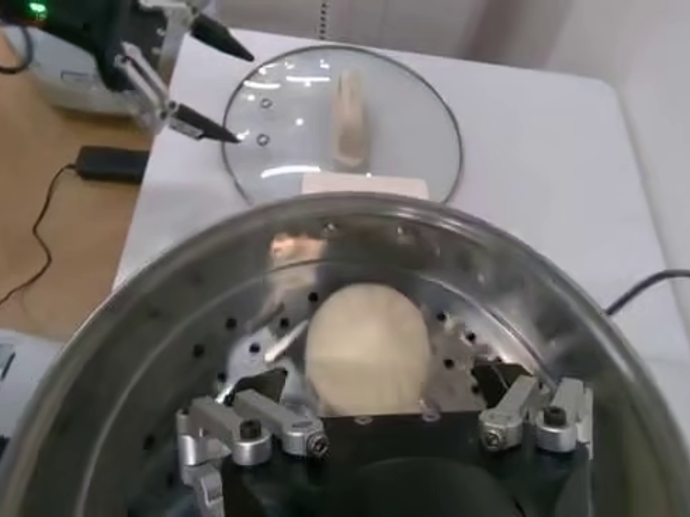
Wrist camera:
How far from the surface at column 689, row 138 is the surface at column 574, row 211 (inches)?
5.6 inches

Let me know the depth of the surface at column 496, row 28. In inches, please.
40.0 inches

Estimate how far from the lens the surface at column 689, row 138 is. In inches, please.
19.7 inches

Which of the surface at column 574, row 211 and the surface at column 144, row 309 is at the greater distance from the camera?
The surface at column 574, row 211

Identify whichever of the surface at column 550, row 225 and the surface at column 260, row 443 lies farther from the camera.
The surface at column 550, row 225

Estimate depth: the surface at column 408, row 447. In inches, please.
5.7 inches

